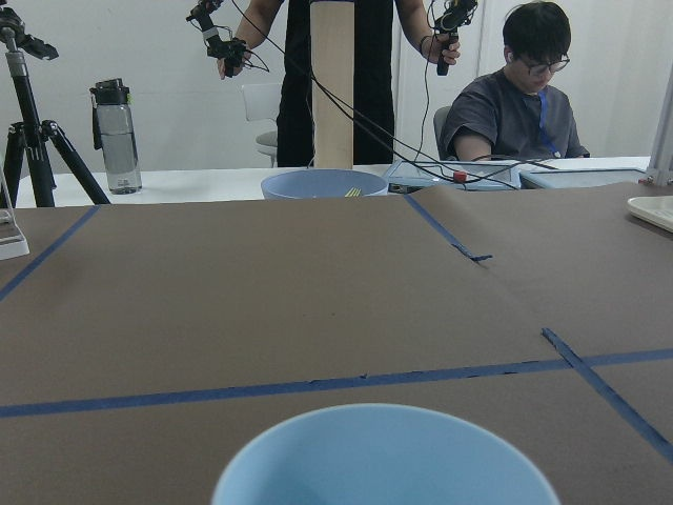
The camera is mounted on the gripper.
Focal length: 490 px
How far away from the viewer does point (x=87, y=256) sit?
1: 23.6cm
2: 33.2cm
3: 65.9cm
4: 46.8cm
4
i need the depth for point (x=505, y=419)
1: 26.0cm
2: 12.1cm
1
For this image, determine the depth of point (x=343, y=370).
1: 59.2cm
2: 116.9cm
3: 30.0cm
4: 15.2cm
3
Depth to point (x=631, y=402), please.
1: 27.2cm
2: 140.3cm
3: 47.0cm
4: 81.2cm
1
